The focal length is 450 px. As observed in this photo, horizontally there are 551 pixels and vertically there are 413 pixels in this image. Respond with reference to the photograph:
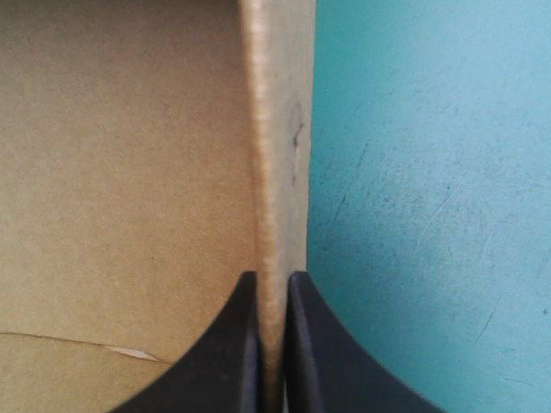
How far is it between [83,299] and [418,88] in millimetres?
335

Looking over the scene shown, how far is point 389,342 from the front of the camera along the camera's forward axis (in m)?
0.372

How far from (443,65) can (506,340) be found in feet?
0.785

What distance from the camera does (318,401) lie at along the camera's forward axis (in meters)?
0.067

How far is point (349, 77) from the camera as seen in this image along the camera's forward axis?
435mm

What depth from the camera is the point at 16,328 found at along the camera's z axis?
0.225 metres

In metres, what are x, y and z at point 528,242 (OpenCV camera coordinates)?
(0.197, 0.028, 0.358)

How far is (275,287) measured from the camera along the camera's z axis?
94mm

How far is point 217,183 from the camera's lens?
0.176 m

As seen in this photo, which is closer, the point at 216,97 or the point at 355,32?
the point at 216,97

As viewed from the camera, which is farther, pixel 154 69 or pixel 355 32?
pixel 355 32

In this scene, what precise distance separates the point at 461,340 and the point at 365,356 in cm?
31.2

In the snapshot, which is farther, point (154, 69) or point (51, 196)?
point (51, 196)

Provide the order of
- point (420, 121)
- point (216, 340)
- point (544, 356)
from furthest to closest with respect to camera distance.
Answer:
1. point (420, 121)
2. point (544, 356)
3. point (216, 340)

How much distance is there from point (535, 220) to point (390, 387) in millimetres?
343

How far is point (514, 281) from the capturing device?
35.5 centimetres

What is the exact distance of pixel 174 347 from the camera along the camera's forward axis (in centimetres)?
21.0

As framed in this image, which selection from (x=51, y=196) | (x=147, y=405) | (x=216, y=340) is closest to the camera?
(x=147, y=405)

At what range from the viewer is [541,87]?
1.252 feet

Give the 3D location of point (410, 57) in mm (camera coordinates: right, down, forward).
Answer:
(127, -140, 422)

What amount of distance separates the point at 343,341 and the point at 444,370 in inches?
12.21

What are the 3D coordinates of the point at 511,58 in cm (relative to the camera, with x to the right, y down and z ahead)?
(20.6, -13.0, 39.5)

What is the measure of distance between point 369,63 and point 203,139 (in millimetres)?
309
